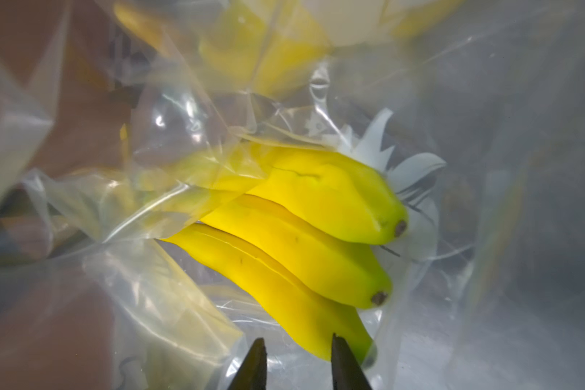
Could you work out the full three-part move from my fingertips to the banana at pixel [298, 245]?
Answer:
Travel 0.002 meters left, 0.018 meters up and 0.043 meters forward.
